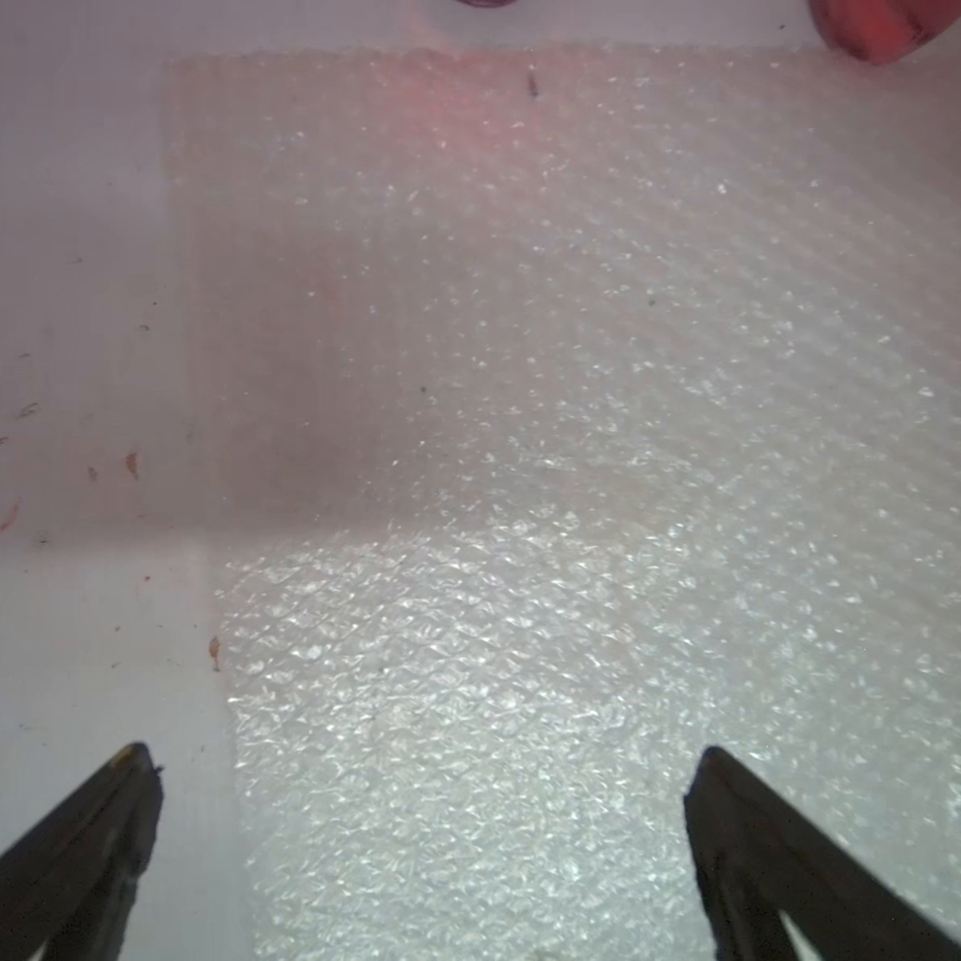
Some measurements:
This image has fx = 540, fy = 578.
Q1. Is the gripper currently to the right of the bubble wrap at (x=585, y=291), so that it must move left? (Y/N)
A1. N

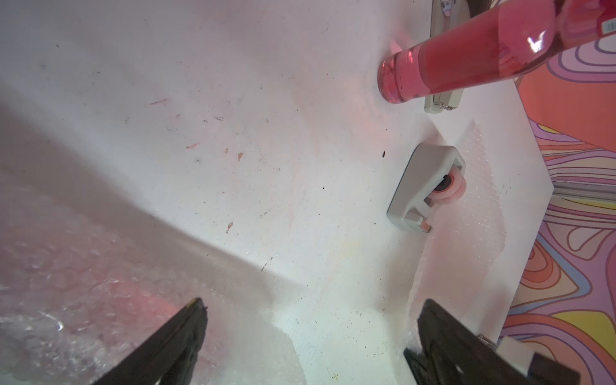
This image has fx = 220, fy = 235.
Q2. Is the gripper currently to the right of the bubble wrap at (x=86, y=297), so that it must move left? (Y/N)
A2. Y

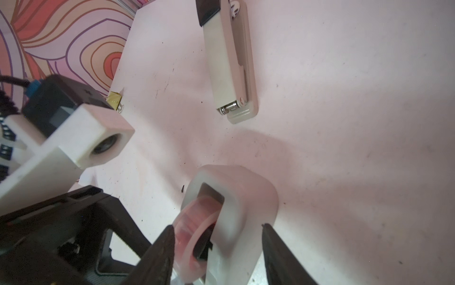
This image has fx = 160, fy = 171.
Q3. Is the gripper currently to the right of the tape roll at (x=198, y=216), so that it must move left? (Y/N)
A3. Y

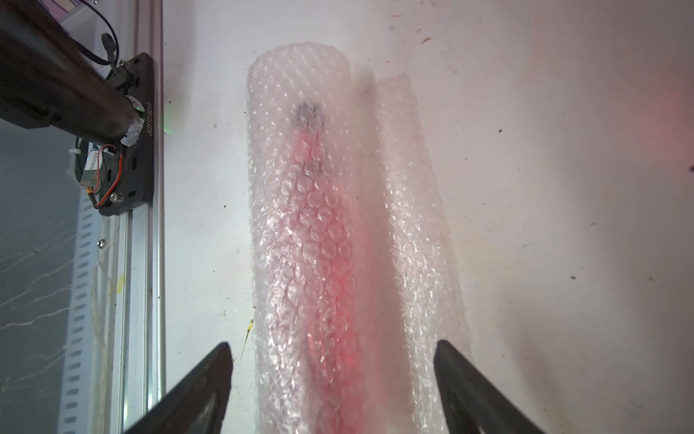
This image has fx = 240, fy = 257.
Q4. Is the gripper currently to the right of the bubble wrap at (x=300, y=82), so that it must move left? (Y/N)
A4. Y

